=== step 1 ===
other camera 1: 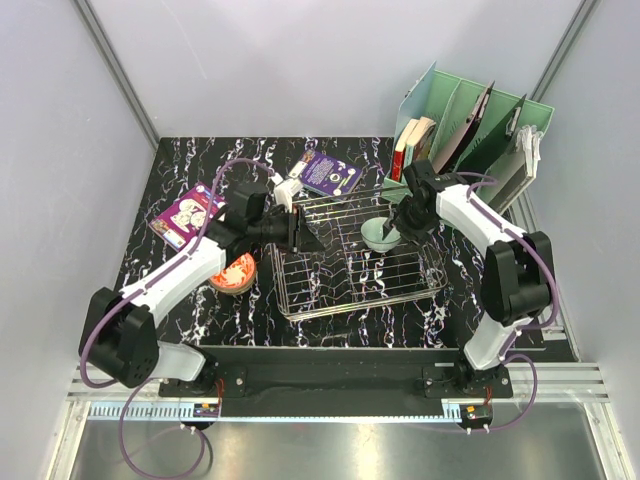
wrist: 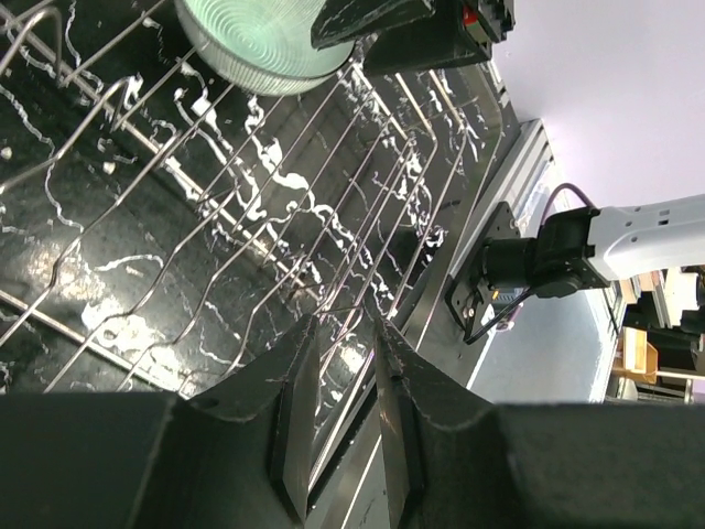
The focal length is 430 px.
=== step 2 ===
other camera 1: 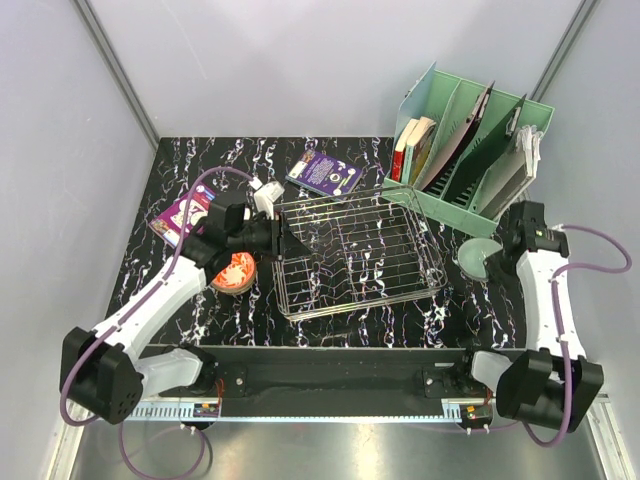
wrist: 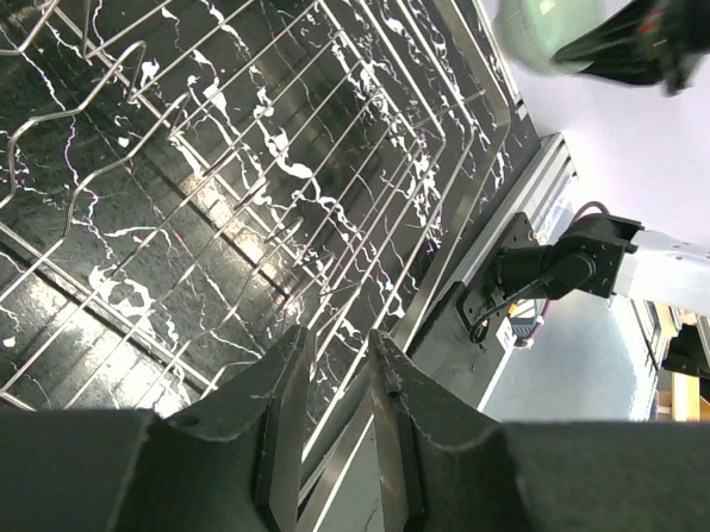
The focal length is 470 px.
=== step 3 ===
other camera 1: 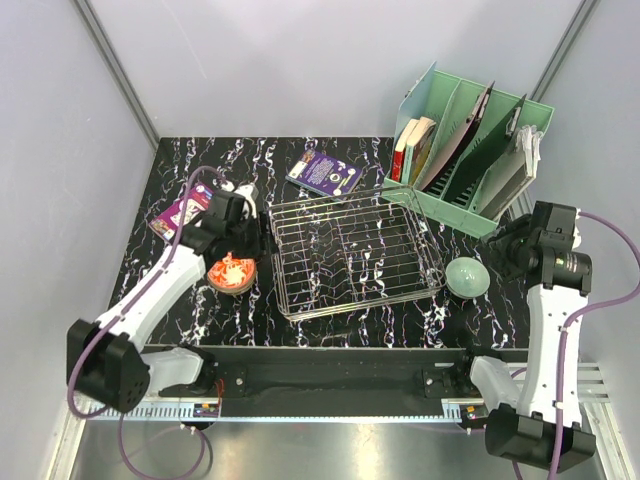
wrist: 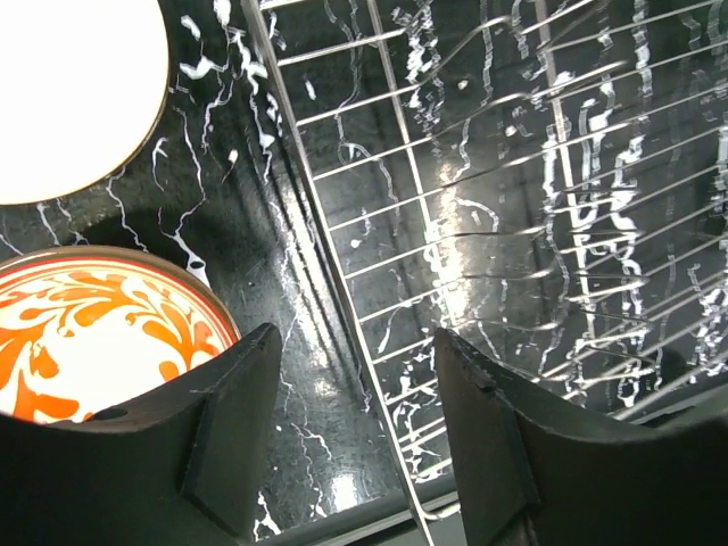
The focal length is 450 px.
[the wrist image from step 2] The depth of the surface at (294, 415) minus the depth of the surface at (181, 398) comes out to -19.7 centimetres.
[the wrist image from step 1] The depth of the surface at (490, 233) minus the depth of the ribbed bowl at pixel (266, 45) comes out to 26.6 centimetres.
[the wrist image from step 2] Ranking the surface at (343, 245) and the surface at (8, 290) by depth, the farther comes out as the surface at (343, 245).
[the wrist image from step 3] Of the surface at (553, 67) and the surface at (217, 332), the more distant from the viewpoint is the surface at (553, 67).
